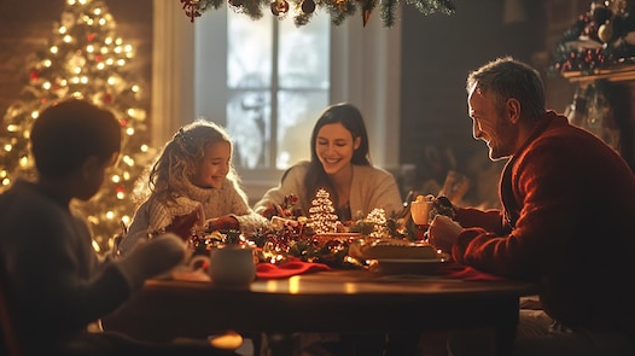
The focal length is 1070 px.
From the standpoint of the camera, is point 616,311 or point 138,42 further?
point 138,42

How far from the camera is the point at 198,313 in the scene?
7.93ft

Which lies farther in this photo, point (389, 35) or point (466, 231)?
point (389, 35)

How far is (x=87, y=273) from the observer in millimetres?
2325

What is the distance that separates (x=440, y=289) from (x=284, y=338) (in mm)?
379

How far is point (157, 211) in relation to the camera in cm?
381

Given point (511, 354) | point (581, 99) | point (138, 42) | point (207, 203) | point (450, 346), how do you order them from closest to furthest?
point (511, 354)
point (450, 346)
point (207, 203)
point (581, 99)
point (138, 42)

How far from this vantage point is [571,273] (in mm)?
2655

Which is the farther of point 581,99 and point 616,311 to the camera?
point 581,99

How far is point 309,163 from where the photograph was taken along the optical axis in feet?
16.4

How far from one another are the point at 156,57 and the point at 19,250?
482cm

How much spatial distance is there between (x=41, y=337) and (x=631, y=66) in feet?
12.5

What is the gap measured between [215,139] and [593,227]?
1715mm

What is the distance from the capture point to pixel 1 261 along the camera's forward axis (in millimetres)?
2069

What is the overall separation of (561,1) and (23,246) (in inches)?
206

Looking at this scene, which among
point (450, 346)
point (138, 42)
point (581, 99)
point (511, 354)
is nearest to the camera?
point (511, 354)

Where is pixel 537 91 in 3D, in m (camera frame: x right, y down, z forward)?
(0.62, -0.24, 3.00)

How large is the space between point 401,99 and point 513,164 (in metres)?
4.12

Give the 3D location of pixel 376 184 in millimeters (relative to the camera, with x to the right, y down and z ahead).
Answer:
(270, 28, 4944)

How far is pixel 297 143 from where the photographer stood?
7090mm

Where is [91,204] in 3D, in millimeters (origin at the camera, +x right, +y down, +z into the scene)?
(-1320, 155, 6286)

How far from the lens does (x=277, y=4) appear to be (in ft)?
10.6

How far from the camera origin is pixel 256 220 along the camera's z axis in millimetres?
3635
